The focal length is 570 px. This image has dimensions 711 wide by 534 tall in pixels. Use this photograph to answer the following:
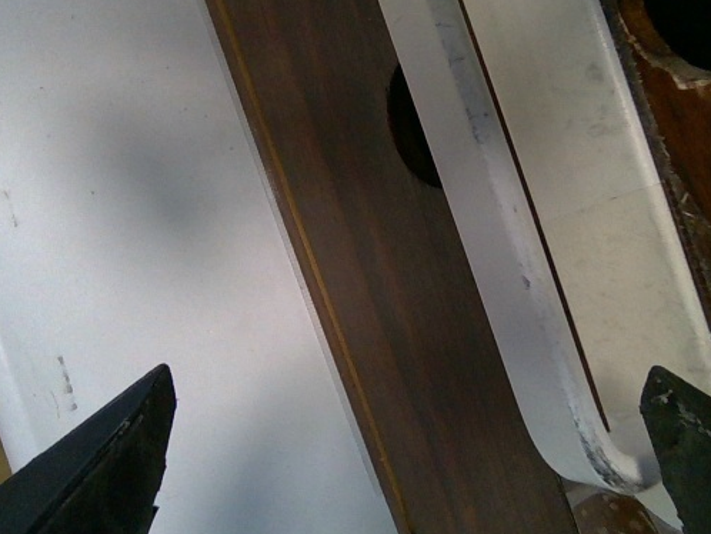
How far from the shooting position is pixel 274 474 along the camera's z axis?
0.243 metres

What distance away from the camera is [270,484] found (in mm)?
241

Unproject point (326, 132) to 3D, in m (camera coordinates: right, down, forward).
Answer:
(-0.011, -0.049, 0.206)

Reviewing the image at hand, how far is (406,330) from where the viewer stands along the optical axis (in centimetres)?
20.4

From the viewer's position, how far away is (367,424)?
254 mm

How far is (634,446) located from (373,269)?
116 millimetres

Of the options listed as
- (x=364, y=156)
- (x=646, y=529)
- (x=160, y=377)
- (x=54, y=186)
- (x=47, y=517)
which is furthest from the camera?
(x=54, y=186)

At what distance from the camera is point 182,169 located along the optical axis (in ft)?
0.796

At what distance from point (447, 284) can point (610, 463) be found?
8.1cm

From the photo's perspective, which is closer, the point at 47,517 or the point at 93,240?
the point at 47,517

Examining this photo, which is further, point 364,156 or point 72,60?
point 72,60

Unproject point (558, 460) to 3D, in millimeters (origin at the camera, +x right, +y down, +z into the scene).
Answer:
(39, 37, 108)

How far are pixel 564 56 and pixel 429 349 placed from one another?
0.110 meters

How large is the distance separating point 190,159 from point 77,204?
0.050 meters

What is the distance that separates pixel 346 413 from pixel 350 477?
29 mm

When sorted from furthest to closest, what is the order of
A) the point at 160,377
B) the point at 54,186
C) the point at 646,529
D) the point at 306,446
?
1. the point at 306,446
2. the point at 54,186
3. the point at 646,529
4. the point at 160,377

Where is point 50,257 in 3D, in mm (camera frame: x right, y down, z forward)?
(-116, -4, 213)

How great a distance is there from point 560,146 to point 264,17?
148 mm

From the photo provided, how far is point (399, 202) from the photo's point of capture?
183mm

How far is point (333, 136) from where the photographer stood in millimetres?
203

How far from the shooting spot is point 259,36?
227 millimetres

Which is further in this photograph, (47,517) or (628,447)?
(628,447)

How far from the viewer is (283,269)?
25.8 cm
